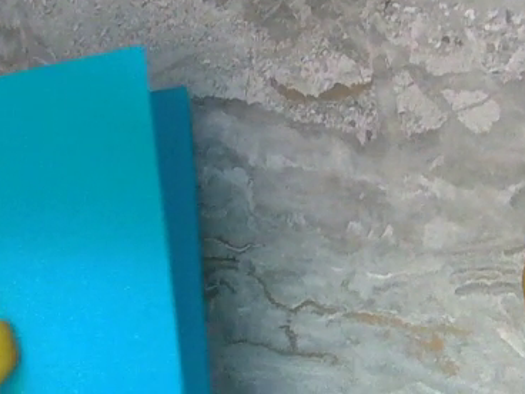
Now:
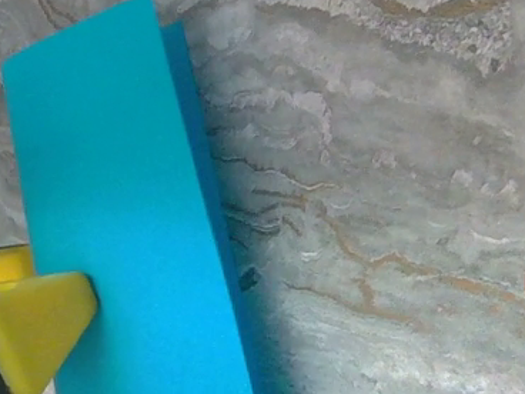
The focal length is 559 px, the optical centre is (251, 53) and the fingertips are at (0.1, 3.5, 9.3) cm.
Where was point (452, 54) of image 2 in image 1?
[339, 129]
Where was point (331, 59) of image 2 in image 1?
[250, 139]
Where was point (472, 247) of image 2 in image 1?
[367, 284]
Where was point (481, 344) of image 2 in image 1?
[381, 367]
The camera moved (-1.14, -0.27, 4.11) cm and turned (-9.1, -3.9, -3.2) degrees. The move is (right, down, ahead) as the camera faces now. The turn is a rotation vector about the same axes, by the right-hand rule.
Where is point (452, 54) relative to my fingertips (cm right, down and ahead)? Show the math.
In image 1: (339, 129)
Lens distortion: small
Corrected for the turn = (339, 129) rotated by (9.1, 3.9, 3.2) degrees = (376, 46)
Disparity in x = 376 − 452 = -76 px
Pixels from centre = 376 − 251 = 125 px
Depth = (focal length × move right − pixels from centre × move ahead) ÷ disparity = (559 × (-1.14) − 125 × 4.11) ÷ (-76) = (-637.26 − 513.75) ÷ (-76) = -1151.01 ÷ (-76) = 15.1 cm
Right of the camera = (x − centre x) × depth ÷ focal length = (452 − 251) × 15.1 ÷ 559 = 5.4 cm
Down from the camera = (y − centre y) × depth ÷ focal length = (54 − 53) × 15.1 ÷ 559 = 0.0 cm
Offset = (right, down, depth) − fingertips = (5.4, 0.0, 15.1) − (0.1, 3.5, 9.3) = (5.3, -3.5, 5.8) cm
Would closing now pinch that exact spot? no
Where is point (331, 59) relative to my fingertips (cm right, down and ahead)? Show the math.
In image 1: (250, 139)
Lens distortion: small
Corrected for the turn = (250, 139) rotated by (9.1, 3.9, 3.2) degrees = (286, 51)
Disparity in x = 286 − 331 = -45 px
Pixels from centre = 286 − 251 = 35 px
Depth = (focal length × move right − pixels from centre × move ahead) ÷ disparity = (559 × (-1.14) − 35 × 4.11) ÷ (-45) = (-637.26 − 143.85) ÷ (-45) = -781.11 ÷ (-45) = 17.4 cm
Right of the camera = (x − centre x) × depth ÷ focal length = (331 − 251) × 17.4 ÷ 559 = 2.5 cm
Down from the camera = (y − centre y) × depth ÷ focal length = (59 − 53) × 17.4 ÷ 559 = 0.2 cm
Offset = (right, down, depth) − fingertips = (2.5, 0.2, 17.4) − (0.1, 3.5, 9.3) = (2.4, -3.3, 8.1) cm
Would closing now pinch that exact spot? no
